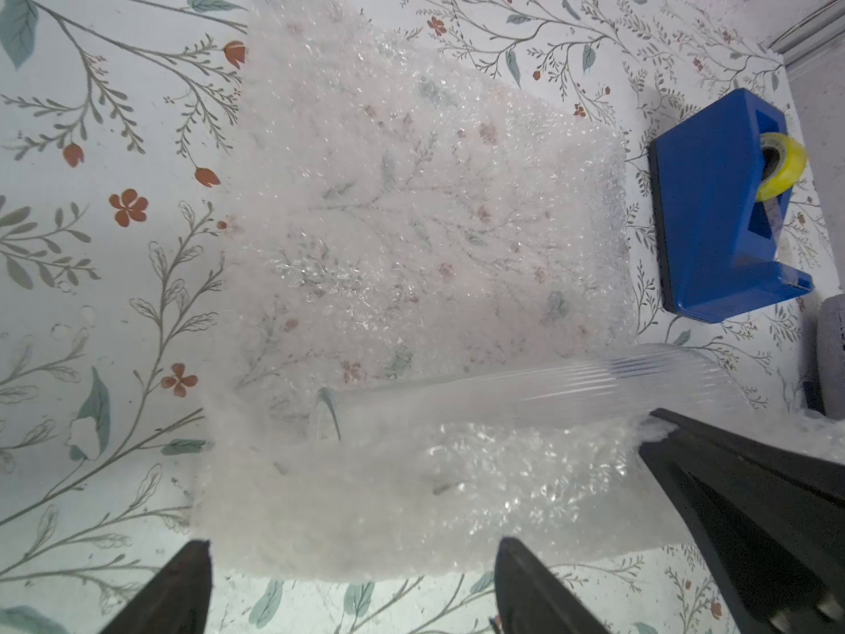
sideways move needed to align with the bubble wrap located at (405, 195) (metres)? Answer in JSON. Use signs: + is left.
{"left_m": -0.024}
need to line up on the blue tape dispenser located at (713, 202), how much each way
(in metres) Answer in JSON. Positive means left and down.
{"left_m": -0.271, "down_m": -0.043}
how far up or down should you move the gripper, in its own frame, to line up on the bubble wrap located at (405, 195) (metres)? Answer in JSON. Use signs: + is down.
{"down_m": -0.056}
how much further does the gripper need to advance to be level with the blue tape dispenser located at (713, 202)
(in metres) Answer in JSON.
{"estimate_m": 0.249}
